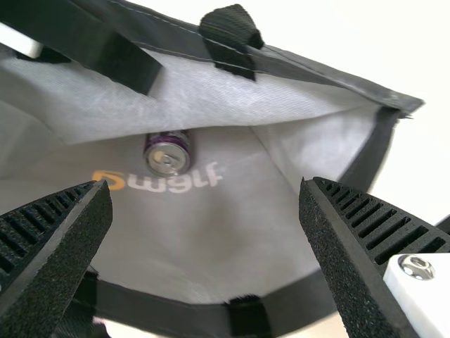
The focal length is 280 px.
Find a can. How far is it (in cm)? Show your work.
Position in the image: (167, 148)
Edges: (143, 153), (190, 153)
Span in the image = 190 - 143 = 47 px
Physical span ~ 5.5 cm
Depth = focal length * physical span / span in the image = 280 * 5.5 / 47 = 32.8 cm
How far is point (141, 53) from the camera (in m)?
0.158
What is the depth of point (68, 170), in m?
0.321
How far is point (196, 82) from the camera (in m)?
0.179
